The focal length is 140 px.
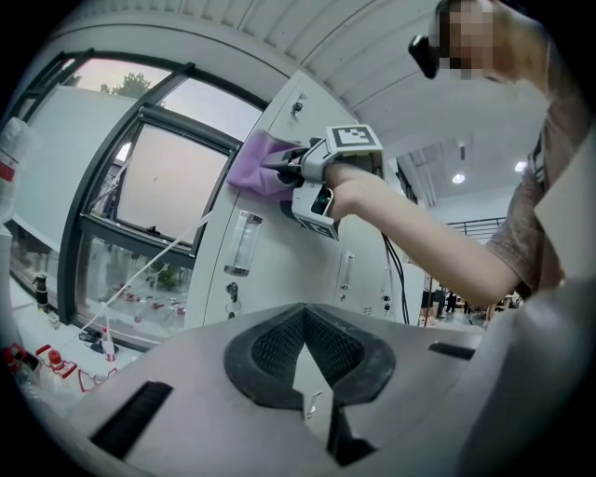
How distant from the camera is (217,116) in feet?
2.845

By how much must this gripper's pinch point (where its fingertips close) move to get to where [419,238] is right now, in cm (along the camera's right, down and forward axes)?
(13.4, -5.3, 2.7)

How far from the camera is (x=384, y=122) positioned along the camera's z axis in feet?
4.162

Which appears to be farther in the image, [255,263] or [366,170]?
[255,263]

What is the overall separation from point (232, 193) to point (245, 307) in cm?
19.7

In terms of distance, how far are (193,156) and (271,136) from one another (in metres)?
1.018

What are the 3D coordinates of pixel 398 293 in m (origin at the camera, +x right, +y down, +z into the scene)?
(0.538, 0.305, 0.648)

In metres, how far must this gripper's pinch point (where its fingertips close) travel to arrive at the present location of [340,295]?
0.290

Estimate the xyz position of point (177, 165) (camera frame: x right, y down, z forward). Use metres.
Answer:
(-0.865, -0.511, 0.744)

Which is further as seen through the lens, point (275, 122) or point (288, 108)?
point (288, 108)

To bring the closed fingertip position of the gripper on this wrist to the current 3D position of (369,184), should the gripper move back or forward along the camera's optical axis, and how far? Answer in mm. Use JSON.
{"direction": "forward", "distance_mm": 41}

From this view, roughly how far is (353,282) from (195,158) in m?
1.240

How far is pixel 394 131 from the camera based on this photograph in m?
1.286

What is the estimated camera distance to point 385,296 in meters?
0.504

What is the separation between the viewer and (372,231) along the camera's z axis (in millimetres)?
485

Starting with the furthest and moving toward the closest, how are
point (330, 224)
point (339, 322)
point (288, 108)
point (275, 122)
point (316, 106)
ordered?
1. point (316, 106)
2. point (288, 108)
3. point (275, 122)
4. point (330, 224)
5. point (339, 322)

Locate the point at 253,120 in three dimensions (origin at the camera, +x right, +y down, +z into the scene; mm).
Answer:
(-435, -1110, 1073)

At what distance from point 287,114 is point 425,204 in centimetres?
670.4

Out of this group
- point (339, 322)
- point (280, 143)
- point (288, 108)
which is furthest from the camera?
point (288, 108)

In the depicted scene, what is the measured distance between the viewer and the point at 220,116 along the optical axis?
2.896 ft

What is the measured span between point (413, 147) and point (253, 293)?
203.8 cm

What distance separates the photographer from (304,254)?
0.982 feet

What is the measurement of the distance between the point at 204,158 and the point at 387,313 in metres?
1.499

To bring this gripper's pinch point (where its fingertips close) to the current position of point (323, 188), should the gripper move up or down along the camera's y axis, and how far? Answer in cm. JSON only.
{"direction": "up", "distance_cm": 11.3}

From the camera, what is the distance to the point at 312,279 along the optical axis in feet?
1.004

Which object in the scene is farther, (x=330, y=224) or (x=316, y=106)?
(x=316, y=106)

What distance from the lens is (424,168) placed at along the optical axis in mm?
3329
